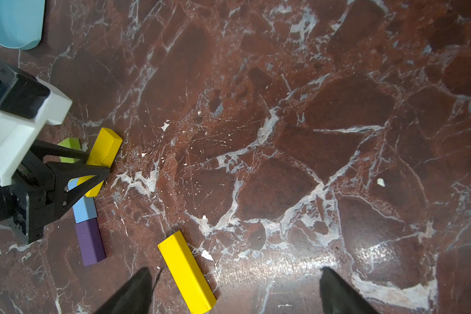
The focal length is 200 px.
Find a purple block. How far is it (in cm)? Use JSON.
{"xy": [88, 234], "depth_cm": 28.9}
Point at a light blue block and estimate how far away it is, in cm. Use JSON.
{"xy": [84, 207], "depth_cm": 29.0}
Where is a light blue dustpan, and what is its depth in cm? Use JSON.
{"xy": [13, 8], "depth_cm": 35.3}
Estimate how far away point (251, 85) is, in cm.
21.6
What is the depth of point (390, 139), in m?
0.18
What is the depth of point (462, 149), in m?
0.16
